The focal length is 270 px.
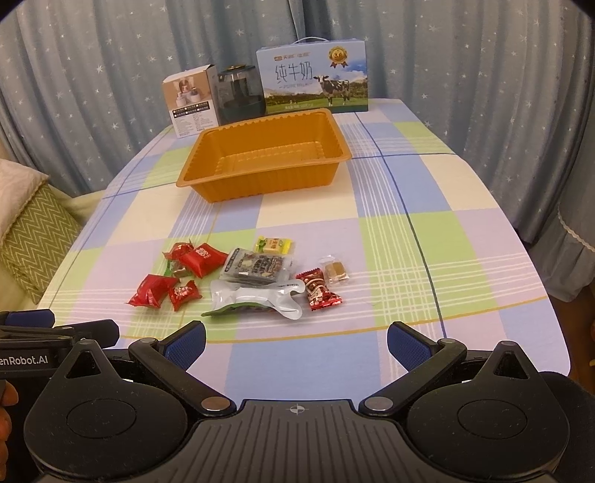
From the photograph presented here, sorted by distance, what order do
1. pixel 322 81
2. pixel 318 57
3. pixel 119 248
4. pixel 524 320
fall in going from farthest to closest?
pixel 322 81, pixel 318 57, pixel 119 248, pixel 524 320

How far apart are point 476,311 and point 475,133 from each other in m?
1.042

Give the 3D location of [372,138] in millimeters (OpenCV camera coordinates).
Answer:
(163, -255, 546)

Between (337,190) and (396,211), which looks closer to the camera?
(396,211)

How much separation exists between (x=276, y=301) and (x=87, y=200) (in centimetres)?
118.5

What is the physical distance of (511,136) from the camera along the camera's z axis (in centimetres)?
81.6

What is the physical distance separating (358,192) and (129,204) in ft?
1.500

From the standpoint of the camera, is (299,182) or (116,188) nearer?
(299,182)

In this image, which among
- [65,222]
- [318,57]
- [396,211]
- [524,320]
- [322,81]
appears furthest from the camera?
[65,222]

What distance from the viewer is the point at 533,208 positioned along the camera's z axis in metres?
1.001

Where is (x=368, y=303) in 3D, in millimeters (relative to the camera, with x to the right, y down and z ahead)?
(77, 50, 291)

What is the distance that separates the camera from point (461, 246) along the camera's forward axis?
0.322 metres

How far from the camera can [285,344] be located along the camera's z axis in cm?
27.2

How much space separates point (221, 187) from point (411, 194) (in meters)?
0.302

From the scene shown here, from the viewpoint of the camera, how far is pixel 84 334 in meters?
0.128

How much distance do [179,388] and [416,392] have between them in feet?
0.201

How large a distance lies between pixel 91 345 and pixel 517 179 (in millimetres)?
1395

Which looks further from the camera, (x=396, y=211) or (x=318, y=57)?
(x=318, y=57)

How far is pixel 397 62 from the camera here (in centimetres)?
69.7

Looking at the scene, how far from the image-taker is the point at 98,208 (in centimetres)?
52.4

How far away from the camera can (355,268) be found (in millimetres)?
326

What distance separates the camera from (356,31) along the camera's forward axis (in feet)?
2.106

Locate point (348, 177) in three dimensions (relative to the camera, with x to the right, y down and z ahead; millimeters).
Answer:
(88, -137, 457)
